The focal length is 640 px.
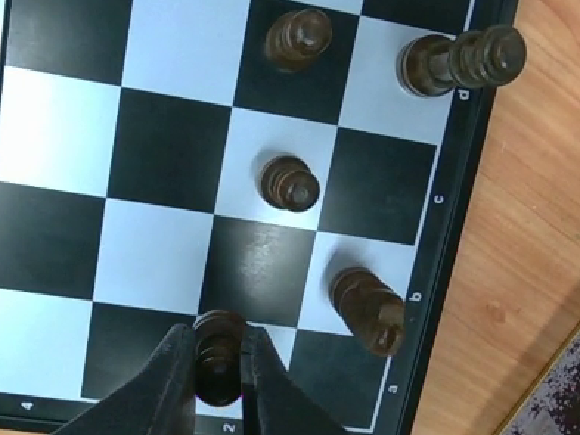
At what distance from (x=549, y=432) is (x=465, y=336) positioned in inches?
1.62

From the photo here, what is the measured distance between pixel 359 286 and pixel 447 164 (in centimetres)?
4.9

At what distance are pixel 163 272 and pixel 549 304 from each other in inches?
5.47

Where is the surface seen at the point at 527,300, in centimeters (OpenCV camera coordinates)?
(8.4, 3.0, 23.0)

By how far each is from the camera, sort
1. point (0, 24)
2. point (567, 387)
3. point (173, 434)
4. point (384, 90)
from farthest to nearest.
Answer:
point (567, 387) > point (384, 90) > point (0, 24) > point (173, 434)

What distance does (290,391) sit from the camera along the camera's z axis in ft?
0.322

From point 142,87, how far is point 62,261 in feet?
0.181

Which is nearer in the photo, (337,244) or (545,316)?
(337,244)

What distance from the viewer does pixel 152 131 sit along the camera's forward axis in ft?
0.591

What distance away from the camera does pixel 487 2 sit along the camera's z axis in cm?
19.2

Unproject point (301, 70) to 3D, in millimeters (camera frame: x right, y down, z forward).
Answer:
(3, -41, 182)

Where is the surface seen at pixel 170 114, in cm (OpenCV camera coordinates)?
(-3.4, -2.9, 18.0)

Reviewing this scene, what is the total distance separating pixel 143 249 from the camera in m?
0.185

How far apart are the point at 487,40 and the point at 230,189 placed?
79mm

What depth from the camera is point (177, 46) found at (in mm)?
178

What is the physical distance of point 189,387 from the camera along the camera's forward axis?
11.7 centimetres

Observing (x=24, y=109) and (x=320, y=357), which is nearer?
(x=24, y=109)

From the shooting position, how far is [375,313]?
16.6 cm

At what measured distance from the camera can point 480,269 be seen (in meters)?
0.225

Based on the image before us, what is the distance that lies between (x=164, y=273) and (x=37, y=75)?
6.6cm

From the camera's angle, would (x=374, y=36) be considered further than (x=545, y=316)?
No

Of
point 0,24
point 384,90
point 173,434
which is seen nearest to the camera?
point 173,434

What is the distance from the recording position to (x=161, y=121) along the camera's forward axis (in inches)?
7.08
